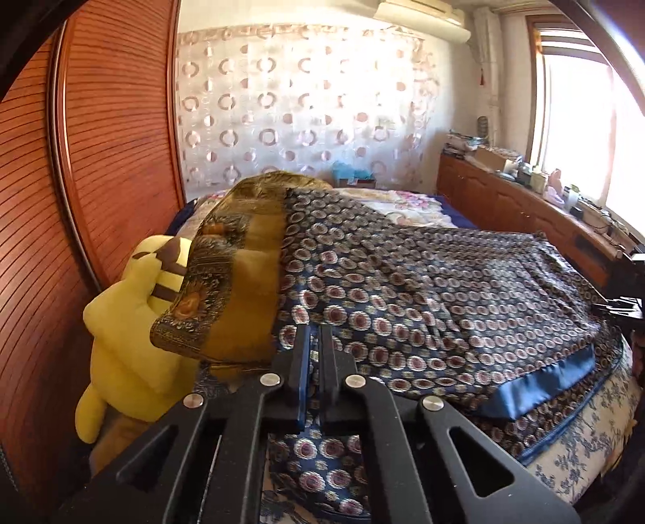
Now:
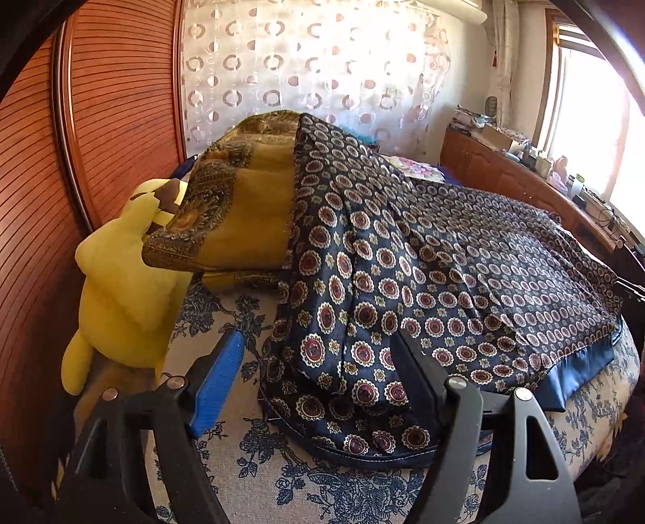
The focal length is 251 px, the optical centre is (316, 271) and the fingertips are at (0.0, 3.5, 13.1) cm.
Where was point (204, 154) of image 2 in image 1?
[201, 227]
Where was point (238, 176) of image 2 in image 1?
[235, 260]
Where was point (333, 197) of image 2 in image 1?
[314, 281]
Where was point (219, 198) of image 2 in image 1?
[218, 282]
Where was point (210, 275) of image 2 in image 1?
[217, 367]
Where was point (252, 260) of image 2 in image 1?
[254, 352]
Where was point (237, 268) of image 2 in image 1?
[241, 361]
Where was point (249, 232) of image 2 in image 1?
[250, 323]
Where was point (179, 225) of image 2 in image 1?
[182, 309]
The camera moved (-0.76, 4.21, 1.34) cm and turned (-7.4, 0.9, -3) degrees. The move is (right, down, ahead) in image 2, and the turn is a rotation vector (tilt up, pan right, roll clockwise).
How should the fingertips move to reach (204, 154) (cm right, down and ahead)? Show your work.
Same point in image 1: (201, 227)
Lens distortion: too large to triangulate
Estimated depth ≈ 24.3 cm
Right of the camera ≈ -12.7 cm
Down from the camera ≈ -13.4 cm
From the fingertips = (right, down, depth) − fingertips = (-12.7, -13.4, 24.3) − (0.0, 3.5, 13.1) = (-12.7, -16.9, 11.2) cm
If I closed now, would that point be between the fingertips? no
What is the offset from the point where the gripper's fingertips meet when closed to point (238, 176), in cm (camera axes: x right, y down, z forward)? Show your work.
Same point in image 1: (235, 260)
Lens distortion: too large to triangulate
Estimated depth ≈ 20.3 cm
Right of the camera ≈ -6.9 cm
Down from the camera ≈ -8.4 cm
From the fingertips = (right, down, depth) − fingertips = (-6.9, -8.4, 20.3) − (0.0, 3.5, 13.1) = (-6.9, -11.9, 7.2) cm
If I closed now, would that point be between the fingertips? no
